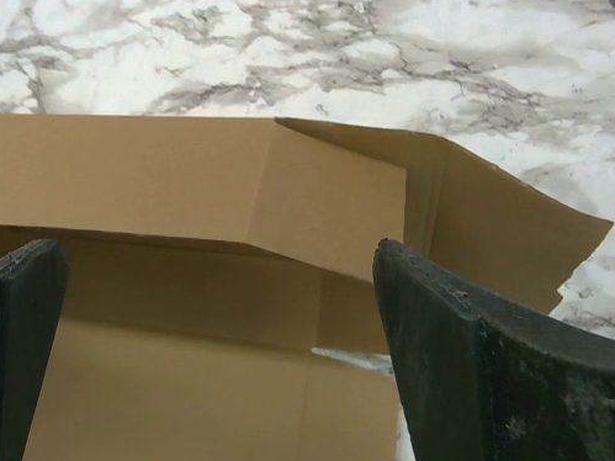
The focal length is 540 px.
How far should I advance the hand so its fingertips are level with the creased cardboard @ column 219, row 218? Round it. 4 centimeters
